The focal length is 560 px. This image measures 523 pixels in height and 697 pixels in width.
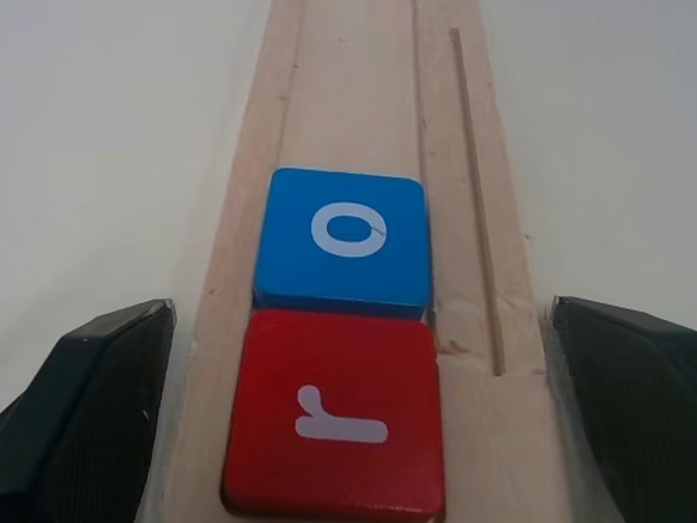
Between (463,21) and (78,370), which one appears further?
(463,21)

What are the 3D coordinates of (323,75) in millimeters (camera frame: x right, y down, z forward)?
(-6, -46, 137)

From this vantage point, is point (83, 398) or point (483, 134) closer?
point (83, 398)

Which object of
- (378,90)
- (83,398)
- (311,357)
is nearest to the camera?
(83,398)

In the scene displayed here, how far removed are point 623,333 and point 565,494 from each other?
2.5cm

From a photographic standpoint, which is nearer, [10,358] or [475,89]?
[10,358]

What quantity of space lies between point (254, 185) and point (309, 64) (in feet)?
0.15

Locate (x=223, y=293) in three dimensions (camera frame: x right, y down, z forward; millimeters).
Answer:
(-22, 6, 97)

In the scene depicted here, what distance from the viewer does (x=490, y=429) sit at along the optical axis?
0.09 metres

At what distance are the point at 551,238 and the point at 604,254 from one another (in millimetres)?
11

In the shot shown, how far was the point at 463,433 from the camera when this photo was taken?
8.4 centimetres

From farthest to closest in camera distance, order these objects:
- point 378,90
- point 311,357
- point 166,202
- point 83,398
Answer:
point 378,90
point 166,202
point 311,357
point 83,398

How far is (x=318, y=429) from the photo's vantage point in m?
0.08

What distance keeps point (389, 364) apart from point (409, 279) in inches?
0.62

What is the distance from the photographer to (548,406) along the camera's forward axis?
89mm

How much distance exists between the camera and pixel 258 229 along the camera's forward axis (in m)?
0.10

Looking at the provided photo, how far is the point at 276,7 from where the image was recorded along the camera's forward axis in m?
0.15

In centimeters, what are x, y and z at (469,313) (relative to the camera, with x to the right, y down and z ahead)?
(2.1, 0.9, 9.7)

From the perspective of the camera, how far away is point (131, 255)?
10.6 centimetres

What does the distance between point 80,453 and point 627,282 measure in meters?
0.10

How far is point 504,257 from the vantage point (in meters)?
0.10

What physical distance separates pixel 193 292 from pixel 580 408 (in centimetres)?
7.1

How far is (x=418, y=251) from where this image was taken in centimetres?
9.8
